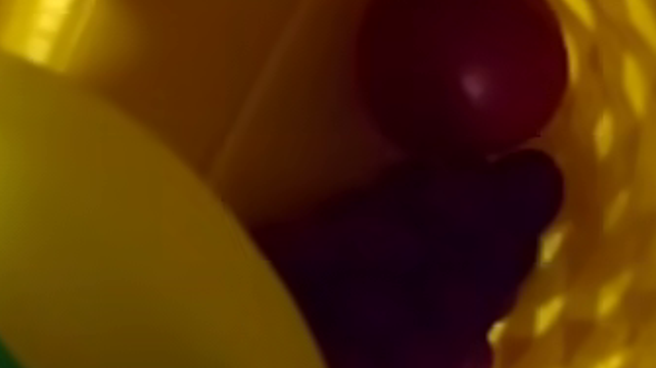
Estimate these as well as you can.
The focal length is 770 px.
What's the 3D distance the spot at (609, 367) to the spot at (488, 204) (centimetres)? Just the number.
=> 4.6
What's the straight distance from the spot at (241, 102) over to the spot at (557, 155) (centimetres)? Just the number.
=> 7.7
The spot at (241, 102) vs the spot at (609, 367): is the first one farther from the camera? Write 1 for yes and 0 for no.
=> 1
